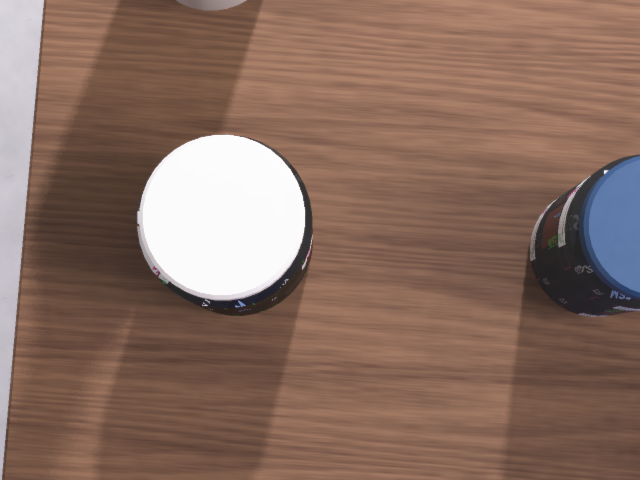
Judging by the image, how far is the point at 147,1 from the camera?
2.507 ft

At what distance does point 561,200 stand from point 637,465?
16.5cm

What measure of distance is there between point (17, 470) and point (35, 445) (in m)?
0.017

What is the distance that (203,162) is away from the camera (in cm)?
62.5

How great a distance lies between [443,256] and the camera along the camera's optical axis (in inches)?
29.56

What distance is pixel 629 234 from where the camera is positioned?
1.990 feet

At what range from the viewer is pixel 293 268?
639mm

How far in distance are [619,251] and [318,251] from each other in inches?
7.89

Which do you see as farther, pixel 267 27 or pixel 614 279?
pixel 267 27

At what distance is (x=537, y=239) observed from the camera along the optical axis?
72.1 cm

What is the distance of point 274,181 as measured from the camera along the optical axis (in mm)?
624

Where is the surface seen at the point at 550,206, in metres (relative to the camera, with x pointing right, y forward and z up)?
(0.127, 0.727, 0.018)

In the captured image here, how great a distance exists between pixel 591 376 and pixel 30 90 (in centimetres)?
108.5

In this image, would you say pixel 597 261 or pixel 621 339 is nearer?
pixel 597 261

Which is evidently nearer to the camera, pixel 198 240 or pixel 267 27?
pixel 198 240

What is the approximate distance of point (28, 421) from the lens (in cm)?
74.2

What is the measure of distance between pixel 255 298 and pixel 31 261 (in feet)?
0.573

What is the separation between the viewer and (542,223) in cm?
71.7

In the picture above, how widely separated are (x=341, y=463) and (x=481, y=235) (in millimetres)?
151

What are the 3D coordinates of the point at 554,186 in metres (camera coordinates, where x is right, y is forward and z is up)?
(0.134, 0.755, 0.031)

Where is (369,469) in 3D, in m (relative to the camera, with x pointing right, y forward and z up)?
(0.028, 0.740, -0.128)
